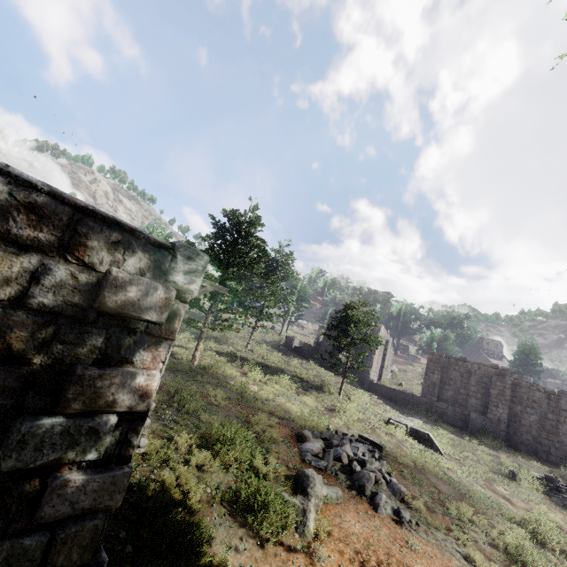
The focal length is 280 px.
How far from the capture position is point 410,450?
13.8 meters

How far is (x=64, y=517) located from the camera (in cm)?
234

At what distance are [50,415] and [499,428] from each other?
29803mm

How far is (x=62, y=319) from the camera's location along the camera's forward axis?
2.26 meters

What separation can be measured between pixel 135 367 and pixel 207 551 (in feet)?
13.9

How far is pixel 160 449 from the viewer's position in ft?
24.7

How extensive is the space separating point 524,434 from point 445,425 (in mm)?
5763

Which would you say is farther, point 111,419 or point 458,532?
point 458,532

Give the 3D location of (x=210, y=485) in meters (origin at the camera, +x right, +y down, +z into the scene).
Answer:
(-1.74, 4.80, 6.75)

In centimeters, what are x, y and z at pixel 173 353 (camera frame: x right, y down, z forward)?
(-716, 451, 1839)

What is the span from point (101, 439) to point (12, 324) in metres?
1.22

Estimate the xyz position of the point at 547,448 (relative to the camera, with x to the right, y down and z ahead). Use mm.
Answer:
(19647, 12275, 21062)

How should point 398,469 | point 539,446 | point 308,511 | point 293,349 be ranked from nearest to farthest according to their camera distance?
point 308,511 < point 398,469 < point 539,446 < point 293,349

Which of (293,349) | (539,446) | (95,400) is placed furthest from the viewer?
(293,349)

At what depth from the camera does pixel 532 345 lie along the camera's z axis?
43188 mm

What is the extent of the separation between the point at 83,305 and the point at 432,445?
801 inches

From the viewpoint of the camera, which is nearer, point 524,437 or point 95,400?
point 95,400

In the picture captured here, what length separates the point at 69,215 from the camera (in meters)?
2.24

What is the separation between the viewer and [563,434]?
68.5ft

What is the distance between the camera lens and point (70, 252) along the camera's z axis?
2266mm

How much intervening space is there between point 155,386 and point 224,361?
17.8 meters

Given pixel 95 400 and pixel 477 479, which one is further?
pixel 477 479

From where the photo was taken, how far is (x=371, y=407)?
21.2m
